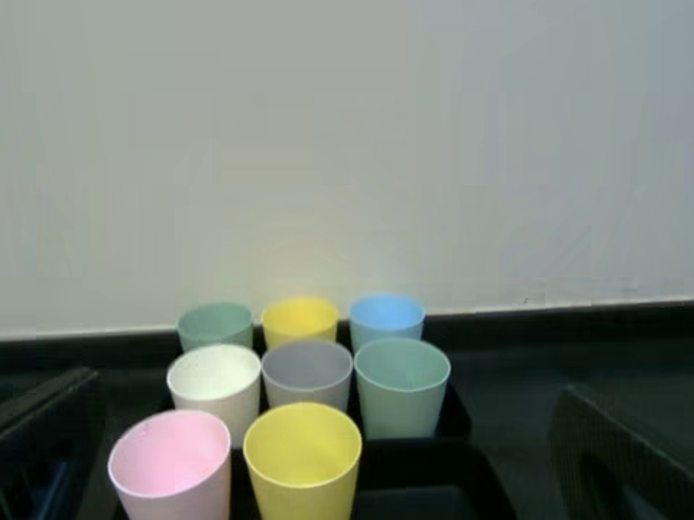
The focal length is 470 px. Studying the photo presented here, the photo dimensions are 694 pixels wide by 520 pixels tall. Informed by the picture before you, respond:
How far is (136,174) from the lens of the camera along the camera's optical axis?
46.1 cm

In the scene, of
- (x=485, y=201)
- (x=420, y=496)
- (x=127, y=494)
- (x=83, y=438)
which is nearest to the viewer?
(x=83, y=438)

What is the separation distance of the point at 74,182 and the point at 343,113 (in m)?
0.28

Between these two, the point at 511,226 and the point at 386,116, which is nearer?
the point at 386,116

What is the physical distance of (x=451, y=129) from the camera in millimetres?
473

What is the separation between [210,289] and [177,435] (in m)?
0.21

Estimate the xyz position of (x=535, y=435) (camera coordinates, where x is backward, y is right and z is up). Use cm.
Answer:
(-42.1, 16.3, -15.3)

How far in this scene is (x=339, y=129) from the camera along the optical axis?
463 mm

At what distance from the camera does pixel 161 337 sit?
519 millimetres

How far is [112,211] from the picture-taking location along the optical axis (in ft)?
1.55

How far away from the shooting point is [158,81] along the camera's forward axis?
1.427 feet

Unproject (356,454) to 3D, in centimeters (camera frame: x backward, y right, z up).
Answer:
(-29.6, 0.5, -12.2)

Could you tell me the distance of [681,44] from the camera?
19.00 inches

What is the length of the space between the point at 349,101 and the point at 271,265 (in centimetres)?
18.5

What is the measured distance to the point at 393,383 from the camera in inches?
16.08

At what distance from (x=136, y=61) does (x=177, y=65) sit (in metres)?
0.04

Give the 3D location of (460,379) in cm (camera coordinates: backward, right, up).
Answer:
(-49.6, 11.6, -12.3)

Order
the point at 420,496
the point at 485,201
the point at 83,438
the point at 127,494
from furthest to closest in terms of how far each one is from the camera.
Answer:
the point at 485,201, the point at 420,496, the point at 127,494, the point at 83,438

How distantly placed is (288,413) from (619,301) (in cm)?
42.7

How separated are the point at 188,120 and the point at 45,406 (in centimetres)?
42.0

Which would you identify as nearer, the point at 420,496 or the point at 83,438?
the point at 83,438

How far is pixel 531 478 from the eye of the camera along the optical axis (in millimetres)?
378

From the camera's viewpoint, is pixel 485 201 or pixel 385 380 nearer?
pixel 385 380
